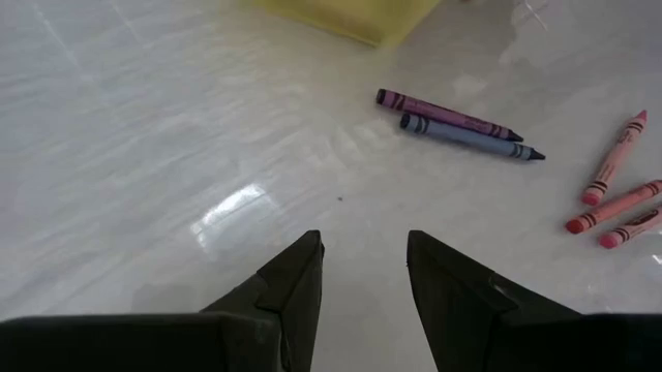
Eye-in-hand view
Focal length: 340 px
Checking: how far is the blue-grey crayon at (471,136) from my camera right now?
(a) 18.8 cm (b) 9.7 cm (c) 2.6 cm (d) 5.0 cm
a
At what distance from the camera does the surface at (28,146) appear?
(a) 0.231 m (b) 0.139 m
b
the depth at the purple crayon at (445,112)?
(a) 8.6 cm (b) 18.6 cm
b
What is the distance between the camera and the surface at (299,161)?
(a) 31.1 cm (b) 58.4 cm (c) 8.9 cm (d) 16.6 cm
d
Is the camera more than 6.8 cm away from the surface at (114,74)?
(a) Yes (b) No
a
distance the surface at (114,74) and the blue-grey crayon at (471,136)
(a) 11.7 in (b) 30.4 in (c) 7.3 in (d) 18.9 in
c
